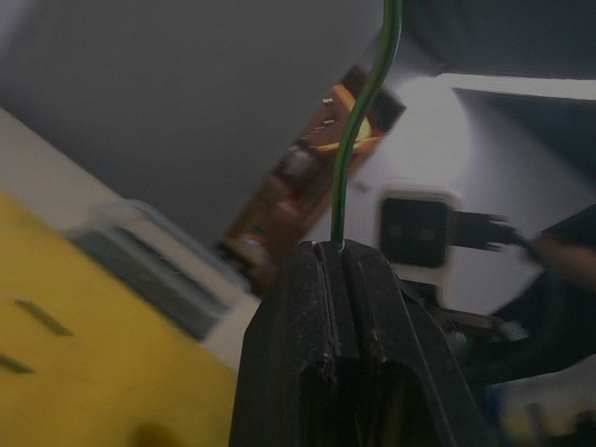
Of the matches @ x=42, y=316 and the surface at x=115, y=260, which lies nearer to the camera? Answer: the matches @ x=42, y=316
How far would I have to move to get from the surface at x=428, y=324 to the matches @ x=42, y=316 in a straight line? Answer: 0.325 meters
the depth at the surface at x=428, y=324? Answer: 0.066 meters
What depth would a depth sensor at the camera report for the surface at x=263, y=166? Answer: 0.801 meters
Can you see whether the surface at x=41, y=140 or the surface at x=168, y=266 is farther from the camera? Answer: the surface at x=41, y=140
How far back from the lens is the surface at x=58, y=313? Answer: 0.304 meters
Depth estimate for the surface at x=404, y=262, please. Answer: 0.224 meters
